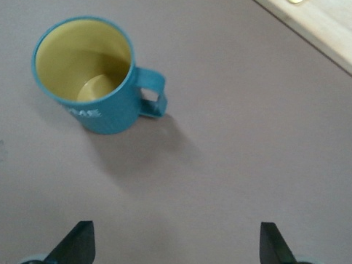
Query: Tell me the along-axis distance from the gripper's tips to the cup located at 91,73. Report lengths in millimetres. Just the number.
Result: 163
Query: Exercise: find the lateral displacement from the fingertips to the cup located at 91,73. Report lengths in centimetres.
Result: left by 10.7
